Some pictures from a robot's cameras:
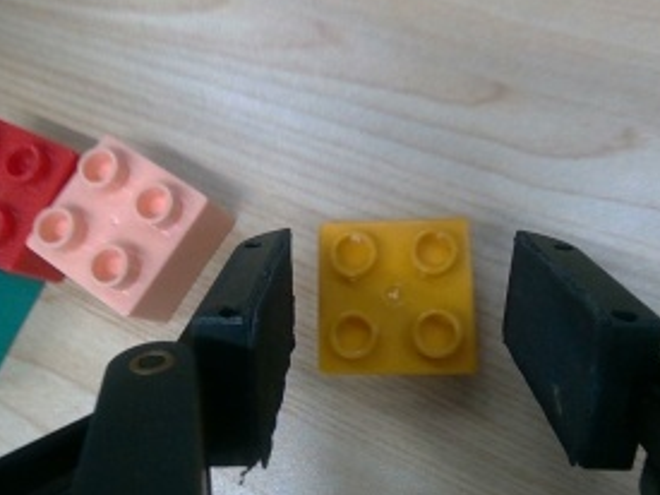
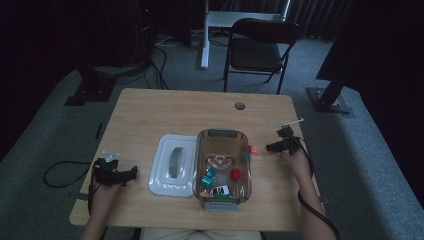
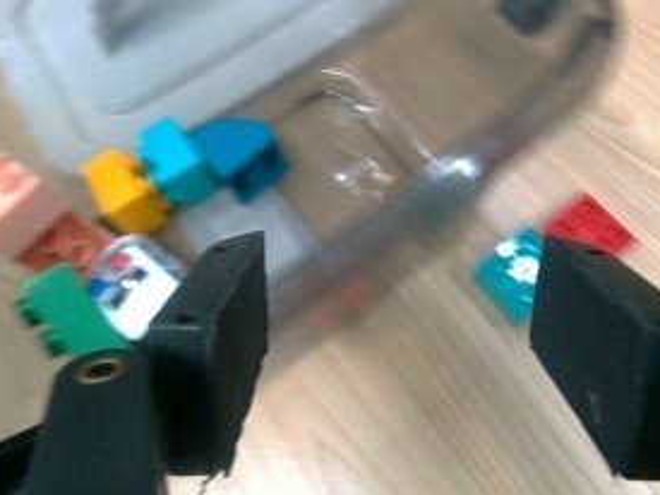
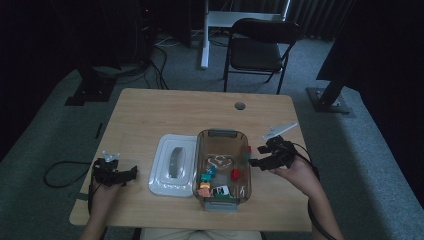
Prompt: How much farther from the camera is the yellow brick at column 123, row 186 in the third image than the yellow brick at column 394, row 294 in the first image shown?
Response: 12.1 cm

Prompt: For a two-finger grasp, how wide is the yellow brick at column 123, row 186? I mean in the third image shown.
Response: 2.6 cm

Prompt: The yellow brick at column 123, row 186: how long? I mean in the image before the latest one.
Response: 4.2 cm

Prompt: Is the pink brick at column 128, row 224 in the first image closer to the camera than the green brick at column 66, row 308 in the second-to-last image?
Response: yes

